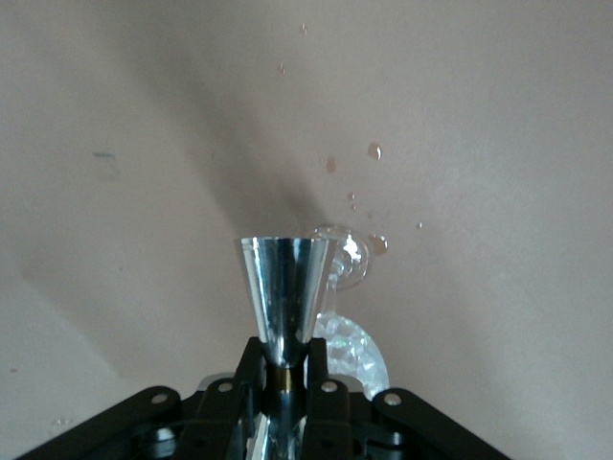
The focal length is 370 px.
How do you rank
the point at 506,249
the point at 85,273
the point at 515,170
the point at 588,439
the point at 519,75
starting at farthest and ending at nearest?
1. the point at 588,439
2. the point at 85,273
3. the point at 506,249
4. the point at 515,170
5. the point at 519,75

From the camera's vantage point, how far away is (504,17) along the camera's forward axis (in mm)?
245

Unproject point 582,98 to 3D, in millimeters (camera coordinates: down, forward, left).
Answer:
(-97, 263, -195)

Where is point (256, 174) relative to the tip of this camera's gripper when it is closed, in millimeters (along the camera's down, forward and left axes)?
(-112, 150, 35)

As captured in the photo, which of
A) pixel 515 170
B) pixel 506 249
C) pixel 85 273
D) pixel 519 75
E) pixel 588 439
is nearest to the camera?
pixel 519 75

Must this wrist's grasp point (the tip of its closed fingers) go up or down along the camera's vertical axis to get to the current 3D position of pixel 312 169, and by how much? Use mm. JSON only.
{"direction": "up", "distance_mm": 116}

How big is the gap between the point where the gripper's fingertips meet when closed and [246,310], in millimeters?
231

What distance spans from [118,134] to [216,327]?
21.6 centimetres

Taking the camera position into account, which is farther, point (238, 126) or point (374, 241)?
point (374, 241)

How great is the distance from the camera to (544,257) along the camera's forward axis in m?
0.326

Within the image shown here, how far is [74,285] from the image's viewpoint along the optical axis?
0.393 metres

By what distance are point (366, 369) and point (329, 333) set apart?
0.102ft

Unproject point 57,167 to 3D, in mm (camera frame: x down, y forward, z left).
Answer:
(-60, 328, 225)

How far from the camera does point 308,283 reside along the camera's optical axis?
0.473ft

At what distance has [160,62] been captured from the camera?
0.279m

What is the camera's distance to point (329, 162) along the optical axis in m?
0.303

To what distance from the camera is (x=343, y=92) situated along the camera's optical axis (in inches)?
10.89

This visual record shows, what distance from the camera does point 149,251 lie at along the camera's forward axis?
363 millimetres

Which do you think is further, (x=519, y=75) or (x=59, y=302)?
(x=59, y=302)

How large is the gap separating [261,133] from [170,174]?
0.300 ft

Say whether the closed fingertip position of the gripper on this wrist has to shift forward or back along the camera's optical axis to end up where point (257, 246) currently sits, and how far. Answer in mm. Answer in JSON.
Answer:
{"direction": "back", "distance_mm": 24}

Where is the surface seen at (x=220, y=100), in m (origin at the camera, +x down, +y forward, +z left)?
(-0.104, 0.288, 0.069)

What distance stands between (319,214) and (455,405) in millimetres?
289

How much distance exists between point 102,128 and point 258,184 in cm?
13.6

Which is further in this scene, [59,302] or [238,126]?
[59,302]

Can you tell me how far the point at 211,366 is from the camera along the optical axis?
1.427ft

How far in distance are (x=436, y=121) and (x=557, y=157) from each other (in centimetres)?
9.9
